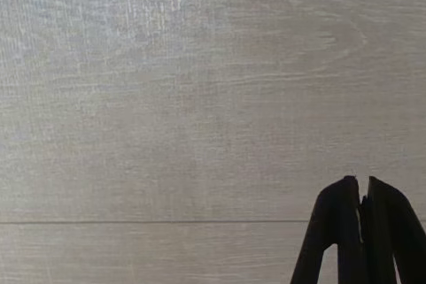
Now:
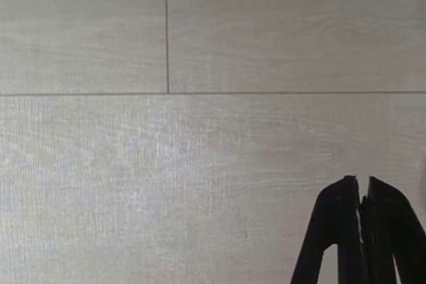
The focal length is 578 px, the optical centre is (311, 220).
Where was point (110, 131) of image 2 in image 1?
[42, 11]
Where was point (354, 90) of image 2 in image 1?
out of view
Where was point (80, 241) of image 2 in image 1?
[25, 154]
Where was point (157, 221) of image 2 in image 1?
[117, 128]
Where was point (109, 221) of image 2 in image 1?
[57, 129]
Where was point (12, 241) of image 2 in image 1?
out of view
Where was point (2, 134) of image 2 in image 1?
out of view
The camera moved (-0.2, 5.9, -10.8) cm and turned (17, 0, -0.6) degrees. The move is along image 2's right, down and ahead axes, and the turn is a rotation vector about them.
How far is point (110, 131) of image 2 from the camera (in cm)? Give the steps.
Same point in image 1: (42, 11)
Lens distortion: small
Without the rotation = (42, 11) rotated by (-17, 0, 0.6) degrees = (59, 188)
Shift in y = 188 − 131 = 57 px
Pixels from centre = 188 − 220 = -32 px
Depth = (focal length × move down − pixels from centre × move ahead) ÷ shift = (578 × 5.9 − (-32) × (-10.8)) ÷ 57 = (3410.2 − 345.6) ÷ 57 = 3064.6 ÷ 57 = 53.8 cm
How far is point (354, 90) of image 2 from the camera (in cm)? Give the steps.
Same point in image 1: out of view, so can't triangulate
Depth by eye ≈ 53.2 cm
